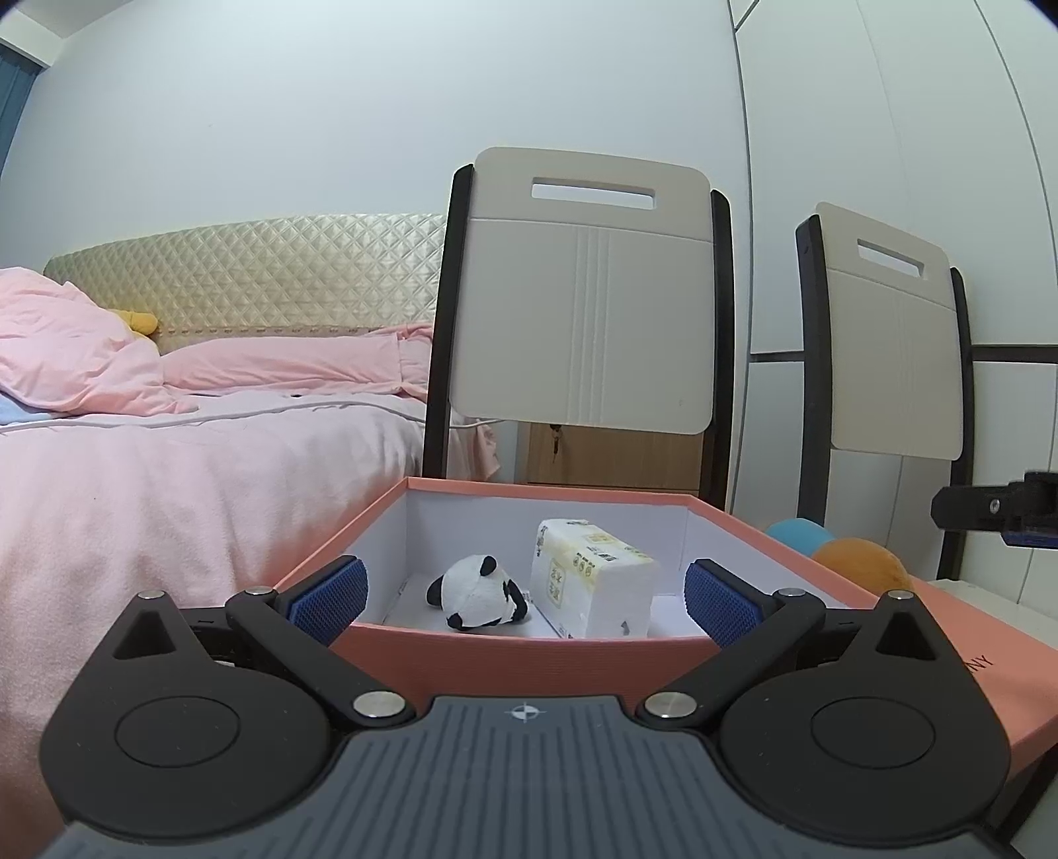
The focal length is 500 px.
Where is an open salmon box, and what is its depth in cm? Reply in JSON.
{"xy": [503, 651], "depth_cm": 17.4}
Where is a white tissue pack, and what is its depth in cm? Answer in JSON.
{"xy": [592, 579], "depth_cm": 36.0}
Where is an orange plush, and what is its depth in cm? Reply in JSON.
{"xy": [857, 562], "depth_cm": 31.0}
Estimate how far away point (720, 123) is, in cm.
132.0
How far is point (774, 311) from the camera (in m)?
1.28
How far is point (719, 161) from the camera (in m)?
1.34
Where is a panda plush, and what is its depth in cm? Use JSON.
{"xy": [473, 593], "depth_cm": 38.2}
